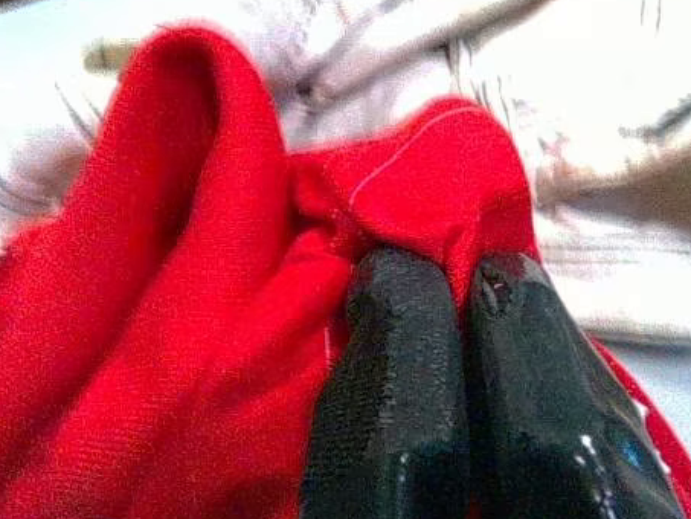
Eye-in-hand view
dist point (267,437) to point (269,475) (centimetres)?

0.5

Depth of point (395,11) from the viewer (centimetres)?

27.9

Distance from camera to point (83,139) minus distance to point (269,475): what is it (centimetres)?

14.7

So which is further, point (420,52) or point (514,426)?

point (420,52)

